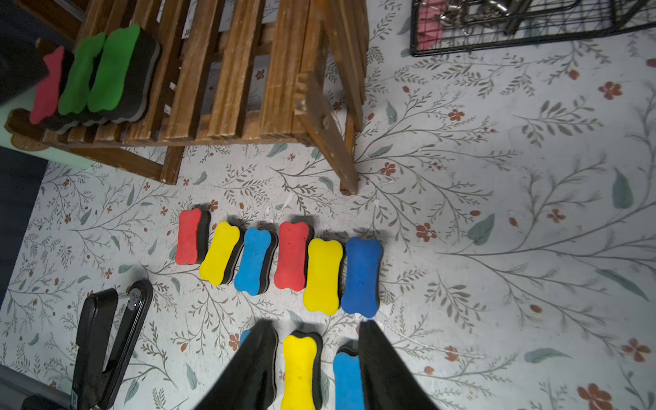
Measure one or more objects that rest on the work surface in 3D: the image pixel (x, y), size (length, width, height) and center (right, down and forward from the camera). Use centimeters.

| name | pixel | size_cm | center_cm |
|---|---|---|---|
| yellow eraser | [217, 267] | [7.0, 4.0, 2.0] | [-13.1, 5.8, 29.3] |

